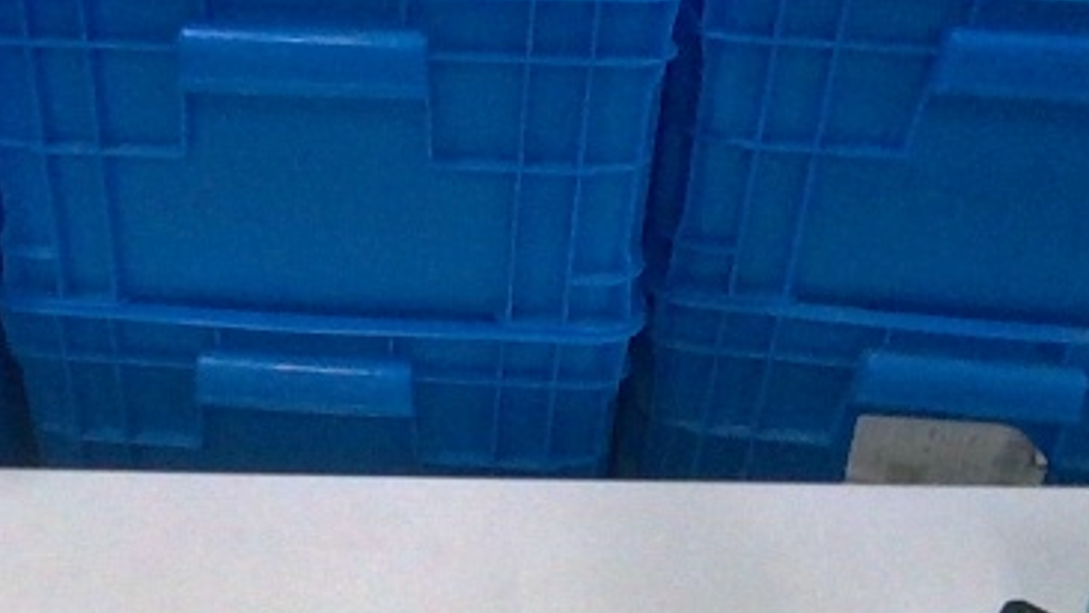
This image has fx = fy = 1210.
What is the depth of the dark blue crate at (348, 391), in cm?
61.1
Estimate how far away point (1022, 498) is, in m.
0.553
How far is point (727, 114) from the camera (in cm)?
55.7
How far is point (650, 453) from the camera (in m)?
0.659
